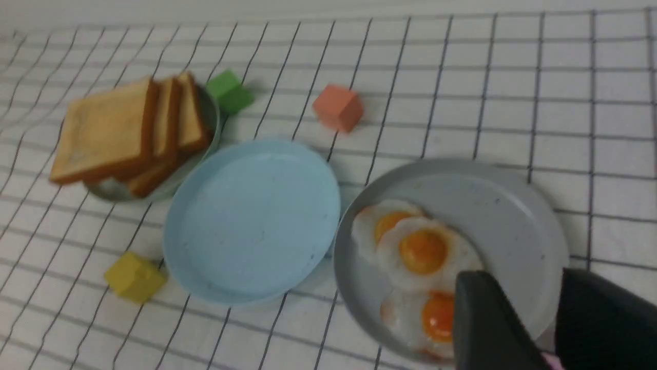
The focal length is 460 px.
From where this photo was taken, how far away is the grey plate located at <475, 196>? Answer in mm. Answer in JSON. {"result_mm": 414}
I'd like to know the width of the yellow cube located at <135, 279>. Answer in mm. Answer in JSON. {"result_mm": 47}
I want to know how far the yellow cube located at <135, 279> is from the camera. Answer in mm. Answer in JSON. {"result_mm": 438}
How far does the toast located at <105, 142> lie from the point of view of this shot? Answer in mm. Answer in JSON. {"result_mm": 492}
